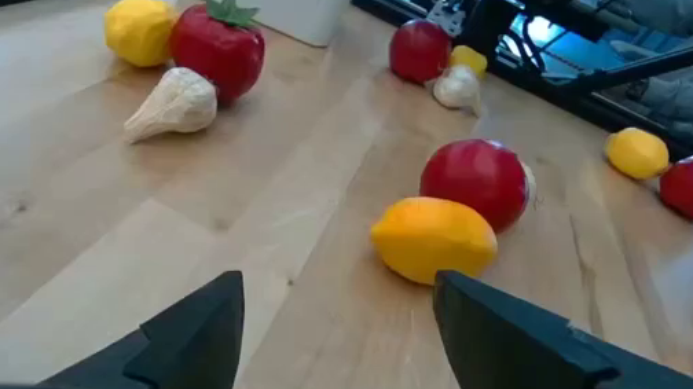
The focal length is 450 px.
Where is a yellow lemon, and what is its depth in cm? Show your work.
Location: (433, 235)
Edge pixels: (376, 249), (490, 227)
Size in the image = √((490 − 376)² + (249 − 227)²) = 116 px
Actual size ≈ 6.5 cm
Depth = focal length × actual size / size in the image = 450 × 6.5 / 116 = 25.2 cm
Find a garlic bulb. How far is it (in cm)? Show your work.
Location: (179, 107)
Edge pixels: (139, 107), (215, 94)
Size in the image = √((215 − 139)² + (107 − 94)²) = 77 px
Actual size ≈ 4.8 cm
Depth = focal length × actual size / size in the image = 450 × 4.8 / 77 = 28.1 cm
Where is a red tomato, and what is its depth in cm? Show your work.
Location: (421, 39)
Edge pixels: (410, 80), (427, 21)
Size in the image = √((427 − 410)² + (80 − 21)²) = 61 px
Actual size ≈ 6.5 cm
Depth = focal length × actual size / size in the image = 450 × 6.5 / 61 = 48.0 cm
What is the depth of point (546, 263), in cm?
33.2
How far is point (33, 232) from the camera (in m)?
0.209
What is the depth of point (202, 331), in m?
0.076
